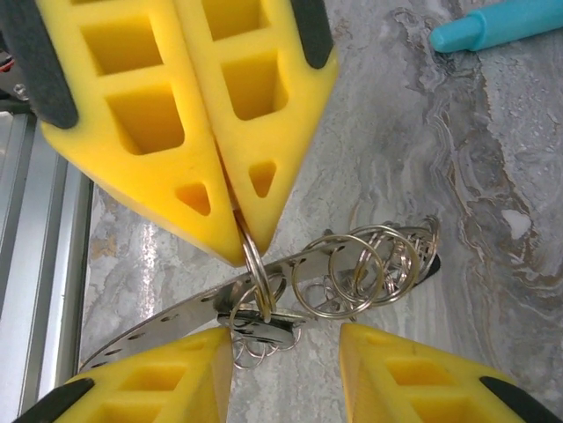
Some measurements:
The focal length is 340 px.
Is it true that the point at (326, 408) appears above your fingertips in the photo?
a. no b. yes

a

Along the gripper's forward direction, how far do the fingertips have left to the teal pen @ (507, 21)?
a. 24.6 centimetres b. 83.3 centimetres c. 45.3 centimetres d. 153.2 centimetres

a

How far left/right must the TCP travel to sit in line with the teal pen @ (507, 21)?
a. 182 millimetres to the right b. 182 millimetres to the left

a

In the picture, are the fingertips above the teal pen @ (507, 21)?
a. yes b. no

b

